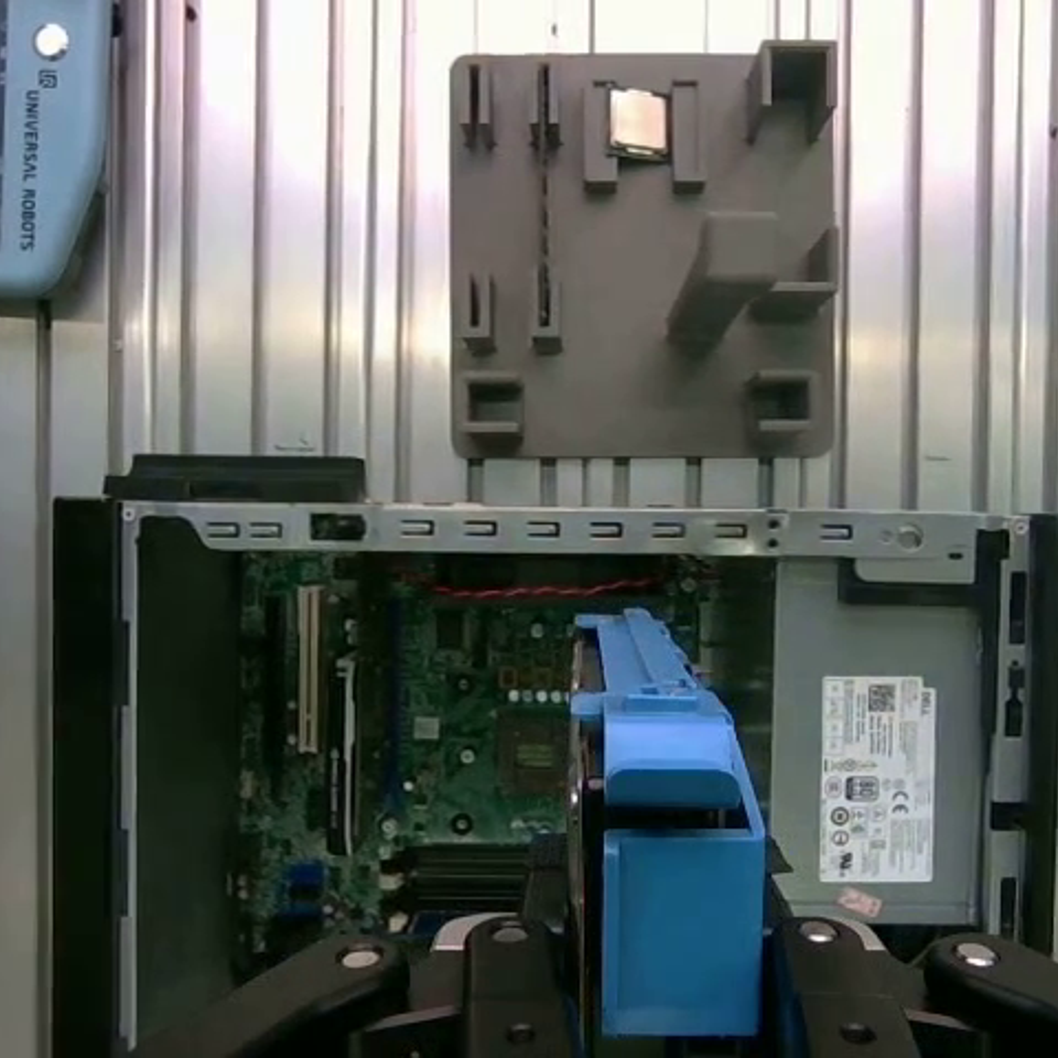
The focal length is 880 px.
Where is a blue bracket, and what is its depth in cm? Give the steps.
Location: (679, 915)
Opposite edges: (604, 830), (760, 816)
Size in pixels = √((760 - 604)² + (830 - 816)²) = 157 px
Real size ≈ 2.1 cm
Distance = focal length · real size / size in pixels = 880 · 2.1 / 157 = 11.8 cm
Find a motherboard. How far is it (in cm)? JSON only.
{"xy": [406, 682], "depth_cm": 46.5}
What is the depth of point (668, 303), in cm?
47.4
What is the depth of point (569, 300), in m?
0.473
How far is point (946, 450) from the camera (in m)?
0.484
